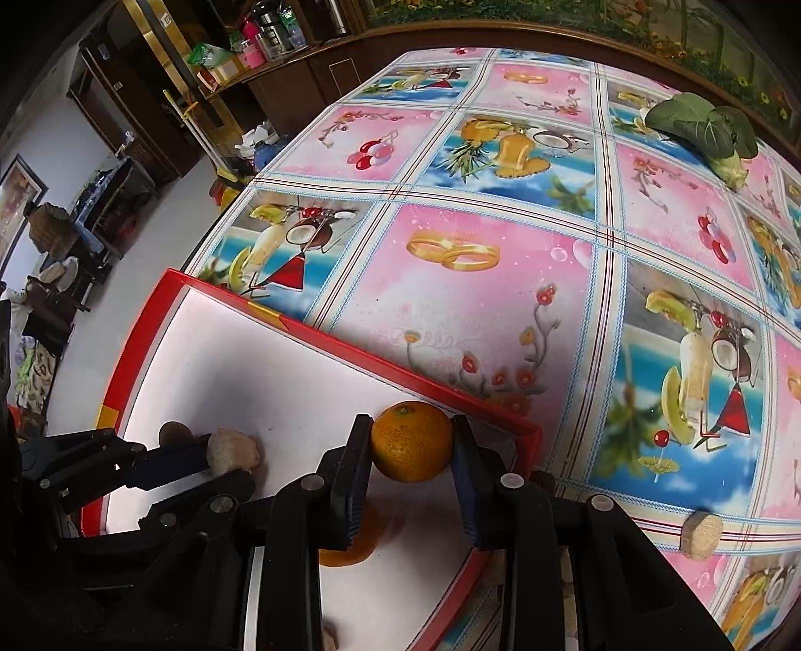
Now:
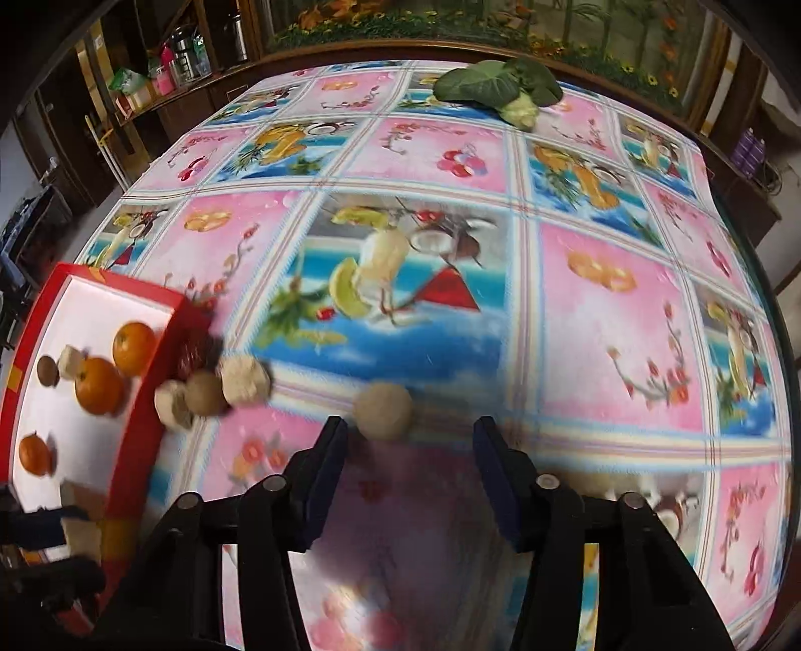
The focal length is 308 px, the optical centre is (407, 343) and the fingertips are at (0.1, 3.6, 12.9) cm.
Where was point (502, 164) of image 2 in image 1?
[739, 244]
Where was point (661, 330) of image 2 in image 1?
out of view
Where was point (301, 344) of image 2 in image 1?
[644, 474]
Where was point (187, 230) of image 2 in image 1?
[418, 258]
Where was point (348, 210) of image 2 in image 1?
[657, 294]
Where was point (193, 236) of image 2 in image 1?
[435, 272]
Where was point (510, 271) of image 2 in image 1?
[765, 392]
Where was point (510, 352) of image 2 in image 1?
[759, 471]
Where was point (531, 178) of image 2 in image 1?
[759, 268]
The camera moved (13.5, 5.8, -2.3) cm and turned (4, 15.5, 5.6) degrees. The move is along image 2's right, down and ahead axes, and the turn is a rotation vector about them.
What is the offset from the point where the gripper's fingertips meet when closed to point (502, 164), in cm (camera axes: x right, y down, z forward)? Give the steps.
Same point in image 1: (739, 244)
Lens distortion: too large to triangulate
Estimated depth ≈ 21.6 cm
Right of the camera ≈ 7.9 cm
Down from the camera ≈ -15.0 cm
From the fingertips = (right, down, depth) - fingertips = (7.9, -15.0, 21.6) - (0.1, 3.6, 12.9) = (7.8, -18.6, 8.7) cm
Is that point where the fingertips would close? no
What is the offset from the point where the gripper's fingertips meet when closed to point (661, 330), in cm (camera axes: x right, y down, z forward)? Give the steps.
Same point in image 1: out of view, so can't triangulate
Estimated depth ≈ 14.7 cm
Right of the camera ≈ 16.1 cm
Down from the camera ≈ -0.8 cm
From the fingertips = (right, down, depth) - fingertips = (16.1, -0.8, 14.7) - (0.1, 3.6, 12.9) = (16.0, -4.4, 1.8) cm
Is that point where the fingertips would close? no
